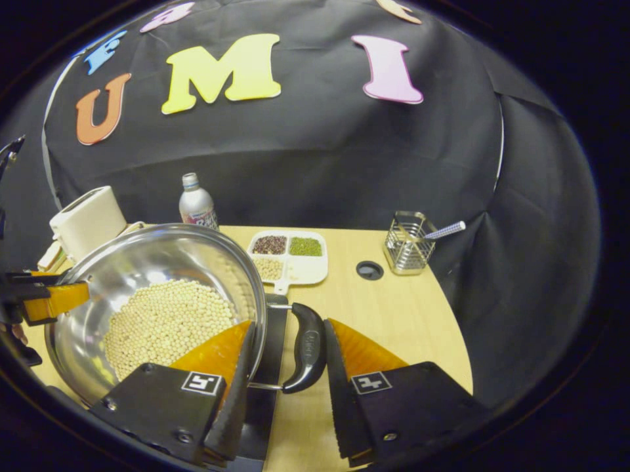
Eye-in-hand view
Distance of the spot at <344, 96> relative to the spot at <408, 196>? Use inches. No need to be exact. About 14 in.
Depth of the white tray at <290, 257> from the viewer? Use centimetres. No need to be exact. Roughly 40 cm.
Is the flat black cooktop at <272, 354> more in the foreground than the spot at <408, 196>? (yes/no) Yes.
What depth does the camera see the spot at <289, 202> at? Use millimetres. 608 mm.
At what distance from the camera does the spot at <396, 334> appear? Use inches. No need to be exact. About 10 in from the camera.
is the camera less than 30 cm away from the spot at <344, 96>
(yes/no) No.
